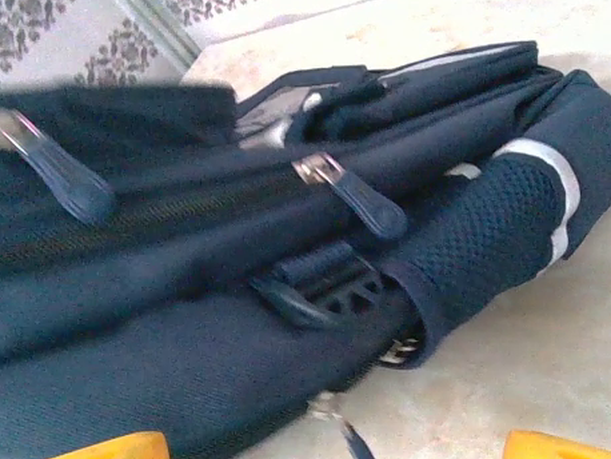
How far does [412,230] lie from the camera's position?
19.2 centimetres

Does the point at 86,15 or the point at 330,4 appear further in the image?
the point at 86,15

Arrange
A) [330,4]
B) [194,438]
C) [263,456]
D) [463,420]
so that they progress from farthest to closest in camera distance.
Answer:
[330,4] → [263,456] → [463,420] → [194,438]

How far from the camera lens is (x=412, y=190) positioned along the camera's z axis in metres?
0.215

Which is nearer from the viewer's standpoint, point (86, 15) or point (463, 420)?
point (463, 420)

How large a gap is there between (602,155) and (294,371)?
0.156 m

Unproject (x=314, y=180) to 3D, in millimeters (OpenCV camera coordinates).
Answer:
(3, -17, 187)

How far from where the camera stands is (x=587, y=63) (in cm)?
36.0

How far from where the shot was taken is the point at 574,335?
0.833 feet

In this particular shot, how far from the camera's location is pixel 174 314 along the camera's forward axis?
161 mm

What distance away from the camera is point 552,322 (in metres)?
0.264

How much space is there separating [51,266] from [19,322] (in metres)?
0.018

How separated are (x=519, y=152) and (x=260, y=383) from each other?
13.3cm

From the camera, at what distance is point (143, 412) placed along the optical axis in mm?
143

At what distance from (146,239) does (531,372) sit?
199 millimetres

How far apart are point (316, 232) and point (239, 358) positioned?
53mm

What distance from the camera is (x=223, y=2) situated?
0.774 m

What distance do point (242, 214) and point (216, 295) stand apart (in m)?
0.028

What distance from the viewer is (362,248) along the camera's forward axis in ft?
0.610

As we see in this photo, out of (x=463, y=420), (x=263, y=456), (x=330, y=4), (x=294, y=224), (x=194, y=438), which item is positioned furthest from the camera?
(x=330, y=4)

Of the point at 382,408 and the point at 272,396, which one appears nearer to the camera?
the point at 272,396

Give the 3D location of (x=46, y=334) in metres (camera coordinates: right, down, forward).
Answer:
(-0.075, 0.030, 0.153)

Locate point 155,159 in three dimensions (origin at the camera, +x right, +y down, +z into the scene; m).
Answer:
(-0.053, -0.024, 0.190)
